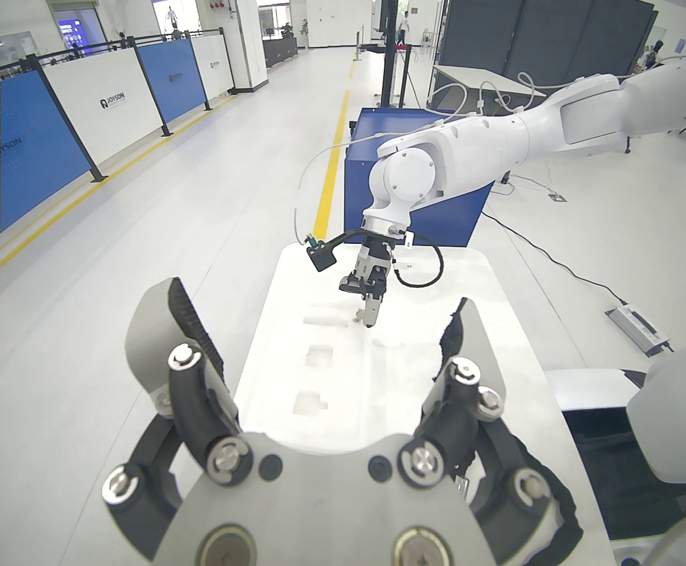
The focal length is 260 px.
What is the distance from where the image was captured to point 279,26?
5.939m

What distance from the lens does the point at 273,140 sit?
3.195 meters

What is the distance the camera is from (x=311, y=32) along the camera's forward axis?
623.8cm

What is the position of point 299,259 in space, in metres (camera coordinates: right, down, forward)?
(-0.083, -0.084, 0.743)

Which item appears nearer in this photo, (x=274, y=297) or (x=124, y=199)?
(x=274, y=297)

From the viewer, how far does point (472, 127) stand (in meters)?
0.352

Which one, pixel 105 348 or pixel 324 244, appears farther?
pixel 105 348

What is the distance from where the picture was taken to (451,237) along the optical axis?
809mm

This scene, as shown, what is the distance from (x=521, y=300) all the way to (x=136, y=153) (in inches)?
173.83

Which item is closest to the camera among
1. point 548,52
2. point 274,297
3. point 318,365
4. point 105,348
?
point 318,365

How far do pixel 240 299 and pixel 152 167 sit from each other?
250.7 cm

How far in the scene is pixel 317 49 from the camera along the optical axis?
21.967 ft

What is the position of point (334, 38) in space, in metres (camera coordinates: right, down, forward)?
(0.163, -6.472, 6.283)

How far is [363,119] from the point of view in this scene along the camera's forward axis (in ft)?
3.323

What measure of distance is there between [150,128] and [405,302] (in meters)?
4.393

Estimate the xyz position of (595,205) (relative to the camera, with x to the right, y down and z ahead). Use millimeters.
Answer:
(2321, -718, 2055)

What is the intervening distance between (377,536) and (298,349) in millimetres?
475

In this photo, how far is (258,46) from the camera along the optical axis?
5026 mm

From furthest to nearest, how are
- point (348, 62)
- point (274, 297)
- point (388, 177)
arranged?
point (348, 62) > point (274, 297) > point (388, 177)

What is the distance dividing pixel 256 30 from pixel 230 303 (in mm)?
6344

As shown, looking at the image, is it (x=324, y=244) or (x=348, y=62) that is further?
(x=348, y=62)

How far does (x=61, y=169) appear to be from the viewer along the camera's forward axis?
2.268 m

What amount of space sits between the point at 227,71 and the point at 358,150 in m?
6.056
